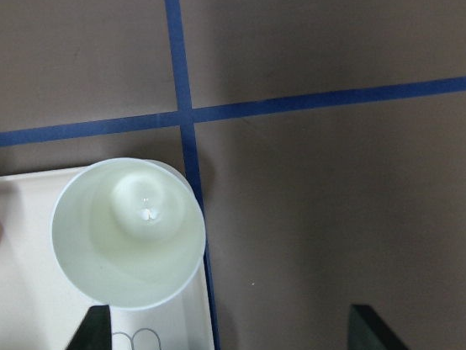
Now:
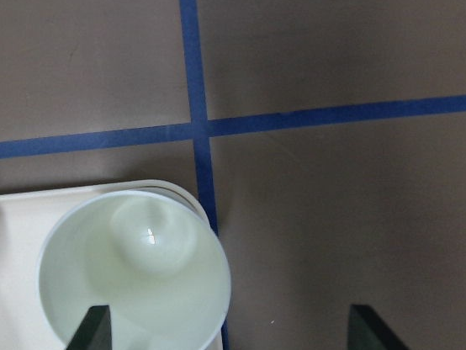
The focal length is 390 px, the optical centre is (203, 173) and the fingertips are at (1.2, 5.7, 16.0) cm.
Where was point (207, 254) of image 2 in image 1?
[192, 221]
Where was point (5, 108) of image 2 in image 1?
[20, 102]
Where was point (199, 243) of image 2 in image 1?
[185, 212]
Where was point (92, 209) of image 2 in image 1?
[94, 180]
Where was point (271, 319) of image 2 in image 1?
[251, 281]
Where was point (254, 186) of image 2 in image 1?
[234, 165]
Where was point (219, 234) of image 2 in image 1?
[204, 207]
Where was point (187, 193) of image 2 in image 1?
[175, 170]
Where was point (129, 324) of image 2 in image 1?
[126, 276]
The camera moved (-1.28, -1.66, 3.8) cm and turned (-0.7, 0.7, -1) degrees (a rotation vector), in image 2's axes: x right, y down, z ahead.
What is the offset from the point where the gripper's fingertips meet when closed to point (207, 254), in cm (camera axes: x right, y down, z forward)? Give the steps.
Match in image 1: (192, 221)
Lens distortion: small
With the camera's turn undone = (192, 221) rotated by (0.7, -0.7, 1) degrees = (186, 216)
Shift in y = 216 - 254 = -38 px
Pixels from centre = 216 - 173 = 43 px
Depth = (focal length * move down - pixels from centre * move ahead) / shift = (390 * (-1.66) - 43 * 3.8) / (-38) = (-647.4 - 163.4) / (-38) = -810.8 / (-38) = 21.3 cm
Right of the camera = (x - centre x) * depth / focal length = (207 - 203) * 21.3 / 390 = 0.2 cm
Down from the camera = (y - centre y) * depth / focal length = (254 - 173) * 21.3 / 390 = 4.4 cm
Offset = (right, down, depth) - fingertips = (0.2, 4.4, 21.3) - (1.2, 5.7, 16.0) = (-1.0, -1.3, 5.3) cm
Would the fingertips close on that exact spot? no
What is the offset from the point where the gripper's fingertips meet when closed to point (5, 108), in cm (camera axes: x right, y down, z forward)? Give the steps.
Match in image 1: (20, 102)
Lens distortion: small
With the camera's turn undone = (20, 102) rotated by (0.7, -0.7, 1) degrees = (15, 93)
Shift in y = 93 - 108 = -15 px
Pixels from centre = 93 - 173 = -80 px
Depth = (focal length * move down - pixels from centre * move ahead) / shift = (390 * (-1.66) - (-80) * 3.8) / (-15) = (-647.4 - (-304)) / (-15) = -343.4 / (-15) = 22.9 cm
Right of the camera = (x - centre x) * depth / focal length = (5 - 203) * 22.9 / 390 = -11.6 cm
Down from the camera = (y - centre y) * depth / focal length = (108 - 173) * 22.9 / 390 = -3.8 cm
Offset = (right, down, depth) - fingertips = (-11.6, -3.8, 22.9) - (1.2, 5.7, 16.0) = (-12.8, -9.5, 6.9) cm
Would the fingertips close on that exact spot? no
